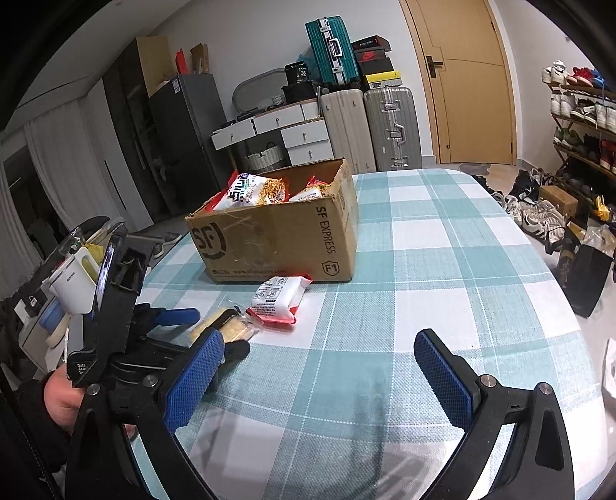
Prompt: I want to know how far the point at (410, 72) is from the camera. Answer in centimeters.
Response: 152cm

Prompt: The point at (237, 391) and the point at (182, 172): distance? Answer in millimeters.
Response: 2660mm

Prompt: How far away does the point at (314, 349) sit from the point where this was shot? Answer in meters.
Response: 0.22m

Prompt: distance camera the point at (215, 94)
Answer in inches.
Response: 73in

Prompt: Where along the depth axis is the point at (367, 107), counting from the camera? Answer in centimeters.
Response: 147cm

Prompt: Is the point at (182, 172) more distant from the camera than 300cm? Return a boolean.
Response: false

